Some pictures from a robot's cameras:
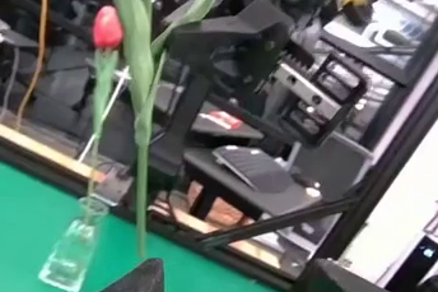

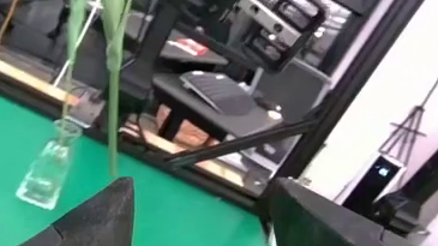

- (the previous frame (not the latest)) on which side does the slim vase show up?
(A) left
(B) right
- (A) left
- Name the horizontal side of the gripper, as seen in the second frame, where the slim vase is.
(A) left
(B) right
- (A) left
